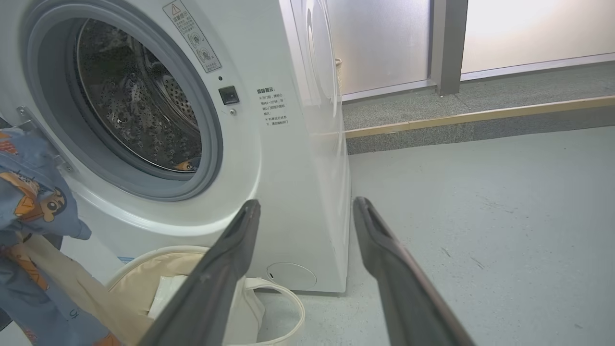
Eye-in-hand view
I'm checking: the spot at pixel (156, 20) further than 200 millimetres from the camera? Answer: yes
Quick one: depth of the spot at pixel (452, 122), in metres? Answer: 0.887
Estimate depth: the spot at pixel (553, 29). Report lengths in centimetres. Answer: 89.2
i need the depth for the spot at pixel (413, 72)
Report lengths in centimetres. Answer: 112.1
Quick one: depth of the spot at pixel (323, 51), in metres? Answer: 0.434
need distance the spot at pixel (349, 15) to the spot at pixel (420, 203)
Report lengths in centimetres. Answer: 83.2
